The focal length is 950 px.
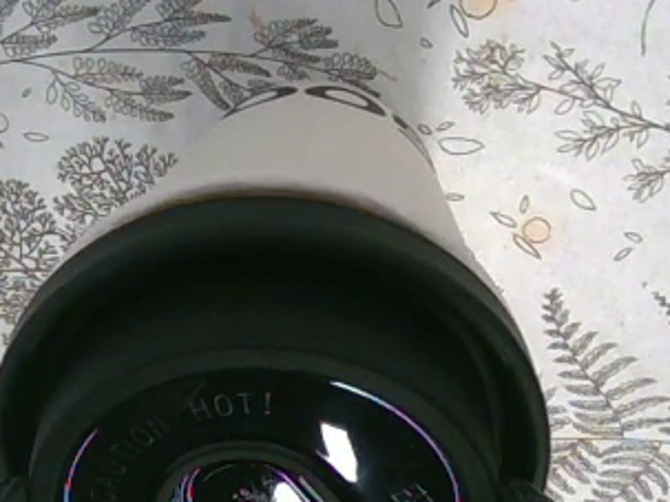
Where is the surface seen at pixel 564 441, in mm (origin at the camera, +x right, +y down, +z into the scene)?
(71, 59, 292)

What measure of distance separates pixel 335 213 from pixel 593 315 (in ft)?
0.536

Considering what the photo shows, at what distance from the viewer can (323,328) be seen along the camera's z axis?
122mm

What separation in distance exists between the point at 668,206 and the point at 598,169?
2.2 cm

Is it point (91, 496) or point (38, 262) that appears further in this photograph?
point (38, 262)

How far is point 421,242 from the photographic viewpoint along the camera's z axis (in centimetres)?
13.1

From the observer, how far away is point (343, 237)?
12.8 cm

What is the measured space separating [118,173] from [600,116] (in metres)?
0.128

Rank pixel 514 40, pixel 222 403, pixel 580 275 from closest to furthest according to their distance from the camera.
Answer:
pixel 222 403
pixel 514 40
pixel 580 275

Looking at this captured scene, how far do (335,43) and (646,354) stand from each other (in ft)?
0.413

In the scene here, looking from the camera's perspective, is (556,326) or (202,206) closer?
(202,206)

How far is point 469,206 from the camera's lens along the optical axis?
262mm

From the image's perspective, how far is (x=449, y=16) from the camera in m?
0.242

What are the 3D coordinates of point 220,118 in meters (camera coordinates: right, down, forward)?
(-0.030, -0.034, 0.254)

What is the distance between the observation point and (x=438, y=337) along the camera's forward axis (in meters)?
0.132

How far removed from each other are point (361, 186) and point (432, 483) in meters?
0.046

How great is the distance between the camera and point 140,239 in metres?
0.126

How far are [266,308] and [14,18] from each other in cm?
15.8

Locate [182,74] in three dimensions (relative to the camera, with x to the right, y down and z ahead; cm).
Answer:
(-4.0, -4.5, 25.1)

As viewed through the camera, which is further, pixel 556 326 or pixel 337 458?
pixel 556 326

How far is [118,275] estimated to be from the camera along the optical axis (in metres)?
0.128

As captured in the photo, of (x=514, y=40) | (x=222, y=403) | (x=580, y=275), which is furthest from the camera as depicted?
(x=580, y=275)

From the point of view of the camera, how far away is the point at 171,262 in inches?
5.03
